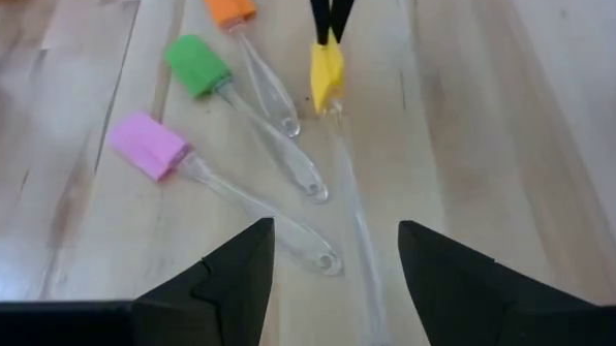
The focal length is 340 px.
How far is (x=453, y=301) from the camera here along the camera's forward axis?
0.244 feet

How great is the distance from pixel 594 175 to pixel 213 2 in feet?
0.92

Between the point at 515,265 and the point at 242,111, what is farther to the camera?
the point at 242,111

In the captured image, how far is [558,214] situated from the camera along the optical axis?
0.550 feet

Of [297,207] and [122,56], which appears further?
[122,56]

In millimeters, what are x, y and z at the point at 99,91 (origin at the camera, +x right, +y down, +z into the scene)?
(-161, -63, 256)

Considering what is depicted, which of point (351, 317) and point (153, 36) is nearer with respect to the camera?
point (351, 317)

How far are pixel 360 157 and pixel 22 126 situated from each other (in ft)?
0.84

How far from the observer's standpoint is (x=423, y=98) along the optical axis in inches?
8.15

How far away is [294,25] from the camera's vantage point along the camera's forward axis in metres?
0.25

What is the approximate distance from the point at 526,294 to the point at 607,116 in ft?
0.60

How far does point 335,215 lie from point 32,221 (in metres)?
0.20

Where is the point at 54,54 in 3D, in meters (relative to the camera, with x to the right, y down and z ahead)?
(-0.217, -0.101, 0.282)

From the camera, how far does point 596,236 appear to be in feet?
0.53

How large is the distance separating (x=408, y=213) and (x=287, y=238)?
0.07m

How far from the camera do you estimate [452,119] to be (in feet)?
0.65

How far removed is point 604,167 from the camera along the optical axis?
173 mm

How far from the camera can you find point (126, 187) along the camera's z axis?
0.22 meters

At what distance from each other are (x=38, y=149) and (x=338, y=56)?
228 mm

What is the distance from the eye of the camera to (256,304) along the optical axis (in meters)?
0.08

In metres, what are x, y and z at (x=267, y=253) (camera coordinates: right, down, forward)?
(-0.011, 0.022, 0.092)
